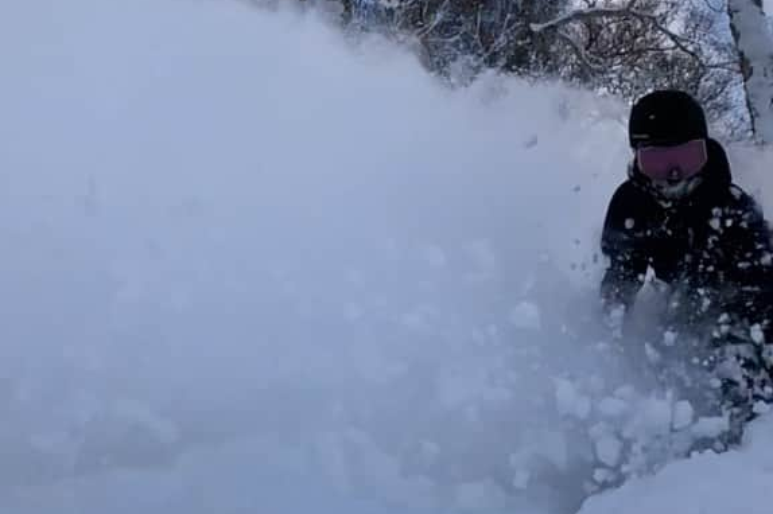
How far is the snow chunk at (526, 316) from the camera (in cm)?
317.8
